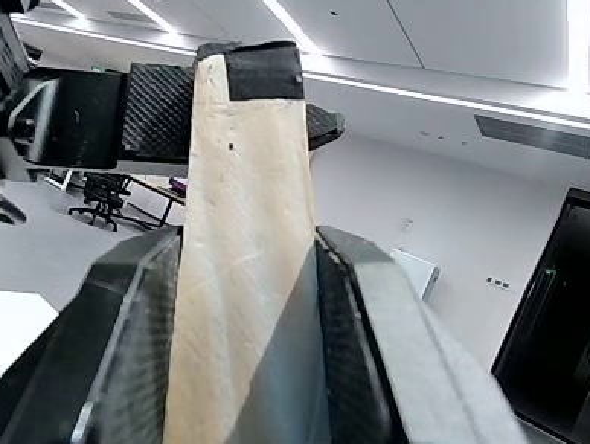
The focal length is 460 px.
For point (241,104) and point (311,380), which is farther from the camera?
=> point (241,104)
The wooden leg at (238,333) — depth, in meters? No need to be exact.
=> 0.08
Can you tell how far point (365,289) is from the camera, in meters? No need to be exact.
=> 0.07
